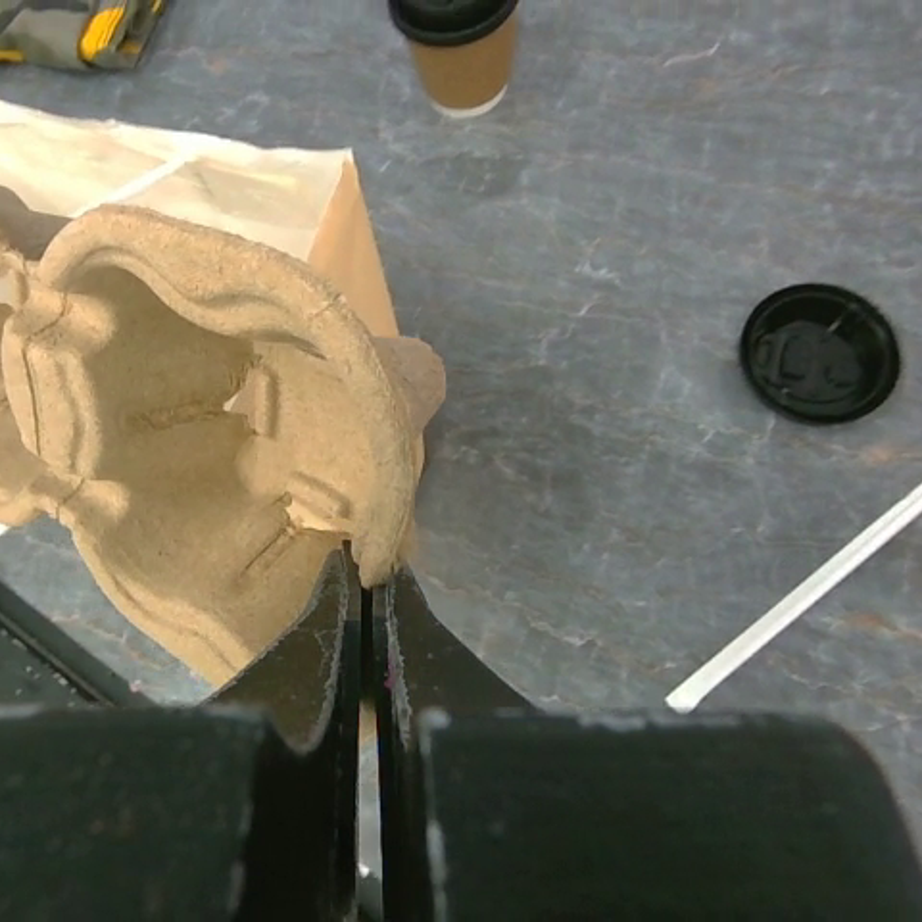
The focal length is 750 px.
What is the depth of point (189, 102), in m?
0.62
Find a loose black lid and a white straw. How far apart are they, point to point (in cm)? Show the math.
Loose black lid: pixel (819, 352), depth ≈ 46.2 cm
White straw: pixel (836, 571), depth ≈ 43.0 cm
Gap in the image plane ≈ 13.1 cm
Depth gap = 46.2 − 43.0 = 3.2 cm
Straight-line distance = √(gap in the image plane² + depth gap²) = √(13.1² + 3.2²) = 13.5 cm
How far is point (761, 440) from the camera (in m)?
0.46
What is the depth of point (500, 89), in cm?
54.9
